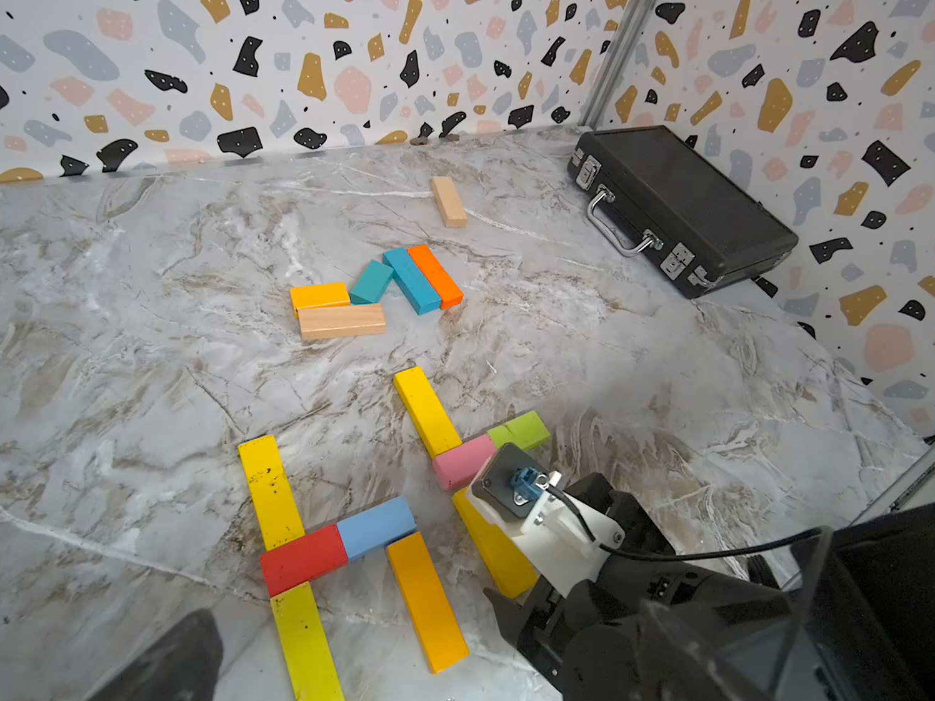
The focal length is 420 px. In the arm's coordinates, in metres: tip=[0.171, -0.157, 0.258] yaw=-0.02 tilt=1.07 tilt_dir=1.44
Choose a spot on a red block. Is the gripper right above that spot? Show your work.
Red block: at (305, 558)
Where the gripper would land: (354, 672)
Offset right in the picture ≈ -0.043 m
Offset up in the picture ≈ 0.068 m
Picture right, in the arm's axes = (cos(yaw), sin(yaw)) = (cos(-0.02), sin(-0.02)) = (1.000, -0.020)
Picture up, in the arm's axes = (-sin(yaw), cos(yaw)) = (0.020, 1.000)
Move = offset right · picture right + offset up · picture up = -0.043 · (1.000, -0.020) + 0.068 · (0.020, 1.000) = (-0.042, 0.069) m
Target = tip + move = (0.171, -0.157) + (-0.042, 0.069) = (0.129, -0.088) m
Distance to move = √((-0.042)² + 0.069²) = 0.081 m
Lined up (within 0.02 m)? 0.081 ≥ 0.02, so no
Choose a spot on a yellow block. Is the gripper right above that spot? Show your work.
Yellow block: at (293, 607)
Where the gripper would land: (354, 672)
Offset right in the picture ≈ -0.048 m
Offset up in the picture ≈ 0.036 m
Picture right, in the arm's axes = (cos(yaw), sin(yaw)) = (cos(-0.02), sin(-0.02)) = (1.000, -0.020)
Picture up, in the arm's axes = (-sin(yaw), cos(yaw)) = (0.020, 1.000)
Move = offset right · picture right + offset up · picture up = -0.048 · (1.000, -0.020) + 0.036 · (0.020, 1.000) = (-0.047, 0.037) m
Target = tip + move = (0.171, -0.157) + (-0.047, 0.037) = (0.124, -0.120) m
Distance to move = √((-0.047)² + 0.037²) = 0.060 m
Lined up (within 0.02 m)? 0.060 ≥ 0.02, so no
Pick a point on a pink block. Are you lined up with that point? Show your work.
Pink block: at (455, 467)
Where the gripper would land: (354, 672)
Offset right in the picture ≈ 0.075 m
Offset up in the picture ≈ 0.147 m
Picture right, in the arm's axes = (cos(yaw), sin(yaw)) = (cos(-0.02), sin(-0.02)) = (1.000, -0.020)
Picture up, in the arm's axes = (-sin(yaw), cos(yaw)) = (0.020, 1.000)
Move = offset right · picture right + offset up · picture up = 0.075 · (1.000, -0.020) + 0.147 · (0.020, 1.000) = (0.078, 0.145) m
Target = tip + move = (0.171, -0.157) + (0.078, 0.145) = (0.249, -0.012) m
Distance to move = √(0.078² + 0.145²) = 0.165 m
Lined up (within 0.02 m)? 0.165 ≥ 0.02, so no
